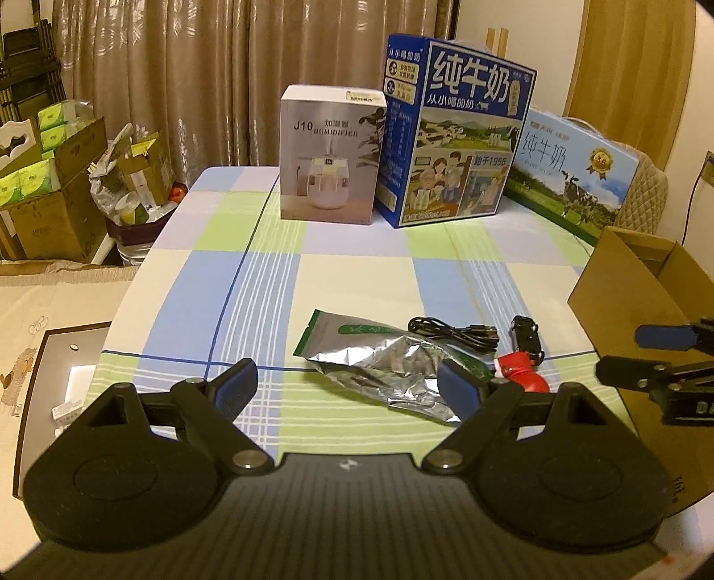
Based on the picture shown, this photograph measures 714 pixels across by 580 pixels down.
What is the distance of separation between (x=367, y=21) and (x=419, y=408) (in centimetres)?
138.0

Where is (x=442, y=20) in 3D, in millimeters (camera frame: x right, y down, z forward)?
(379, -1065, 1003)

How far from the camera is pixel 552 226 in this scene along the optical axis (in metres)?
0.56

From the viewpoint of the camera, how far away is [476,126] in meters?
0.41

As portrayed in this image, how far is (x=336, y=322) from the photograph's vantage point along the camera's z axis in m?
0.30

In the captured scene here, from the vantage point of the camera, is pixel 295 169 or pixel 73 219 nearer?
pixel 295 169

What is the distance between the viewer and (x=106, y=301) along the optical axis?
0.66 m

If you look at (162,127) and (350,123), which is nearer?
(350,123)

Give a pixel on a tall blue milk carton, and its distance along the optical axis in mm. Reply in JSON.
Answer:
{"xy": [455, 130], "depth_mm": 405}

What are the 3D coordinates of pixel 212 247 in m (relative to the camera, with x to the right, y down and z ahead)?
(-0.178, -0.046, 0.410)

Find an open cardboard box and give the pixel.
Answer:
[643, 286]

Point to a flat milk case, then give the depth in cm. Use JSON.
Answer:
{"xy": [576, 170], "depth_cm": 49.0}

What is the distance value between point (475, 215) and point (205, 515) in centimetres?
57.0

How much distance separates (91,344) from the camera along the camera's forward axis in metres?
0.48

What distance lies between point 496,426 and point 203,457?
2.66 inches

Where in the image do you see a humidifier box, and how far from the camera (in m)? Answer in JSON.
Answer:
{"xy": [330, 152], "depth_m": 0.406}

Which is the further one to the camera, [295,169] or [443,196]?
[443,196]

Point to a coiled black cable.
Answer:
(455, 333)

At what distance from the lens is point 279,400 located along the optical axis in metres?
0.27

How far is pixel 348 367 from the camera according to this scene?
0.860 ft

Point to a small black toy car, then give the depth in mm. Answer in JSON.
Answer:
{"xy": [529, 341], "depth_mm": 312}

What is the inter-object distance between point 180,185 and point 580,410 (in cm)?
120.5

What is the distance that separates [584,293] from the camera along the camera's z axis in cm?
35.8
